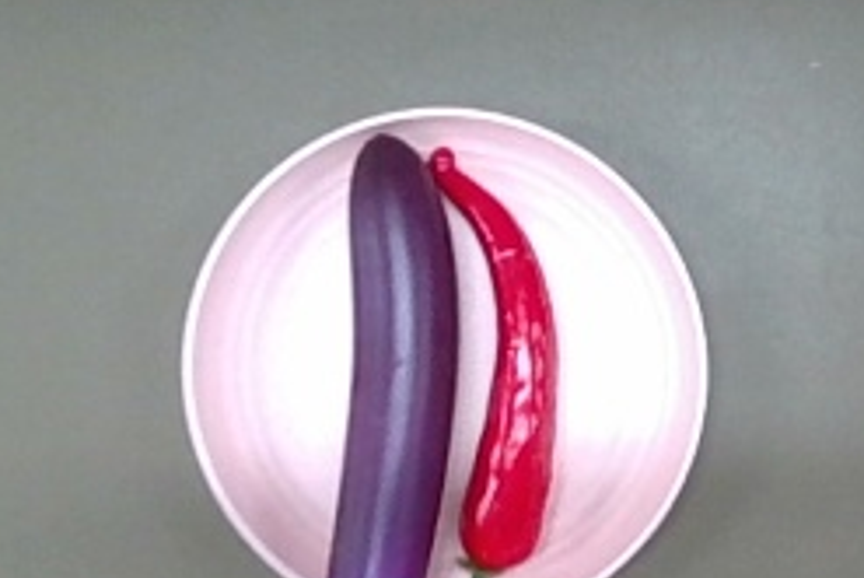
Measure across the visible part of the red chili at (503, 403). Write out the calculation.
True span ≈ 14.1 cm
Edges: (489, 190), (515, 561)
Span in the image = √((515 - 489)² + (561 - 190)²) = 372 px
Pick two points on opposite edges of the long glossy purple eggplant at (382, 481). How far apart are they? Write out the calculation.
True span ≈ 3.8 cm
Edges: (339, 478), (444, 487)
Span in the image = √((444 - 339)² + (487 - 478)²) = 105 px
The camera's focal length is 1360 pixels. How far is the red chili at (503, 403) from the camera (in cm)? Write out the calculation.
Depth = focal length × true span / span in the image = 1360 × 14.1 / 372 = 51.5 cm
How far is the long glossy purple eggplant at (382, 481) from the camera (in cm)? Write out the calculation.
Depth = focal length × true span / span in the image = 1360 × 3.8 / 105 = 49.2 cm
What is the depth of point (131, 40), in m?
0.523
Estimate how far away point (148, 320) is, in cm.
53.1
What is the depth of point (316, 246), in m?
0.520
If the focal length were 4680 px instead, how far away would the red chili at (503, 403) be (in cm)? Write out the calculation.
Depth = focal length × true span / span in the image = 4680 × 14.1 / 372 = 177.4 cm
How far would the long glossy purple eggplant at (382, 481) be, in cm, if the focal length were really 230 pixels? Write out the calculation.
Depth = focal length × true span / span in the image = 230 × 3.8 / 105 = 8.3 cm
